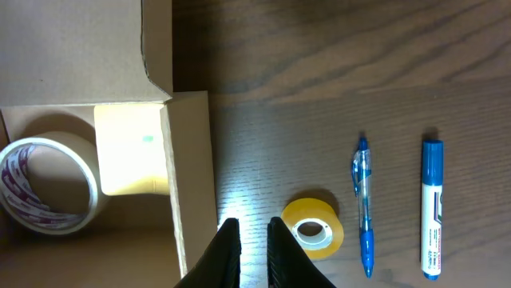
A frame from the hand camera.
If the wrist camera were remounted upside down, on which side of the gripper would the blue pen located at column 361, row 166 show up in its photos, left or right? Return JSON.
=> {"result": "left"}
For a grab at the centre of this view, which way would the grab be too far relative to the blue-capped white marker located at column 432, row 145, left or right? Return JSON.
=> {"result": "left"}
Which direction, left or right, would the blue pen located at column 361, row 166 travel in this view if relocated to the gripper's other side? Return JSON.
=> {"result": "left"}
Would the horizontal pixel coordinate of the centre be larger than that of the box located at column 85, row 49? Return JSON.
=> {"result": "yes"}
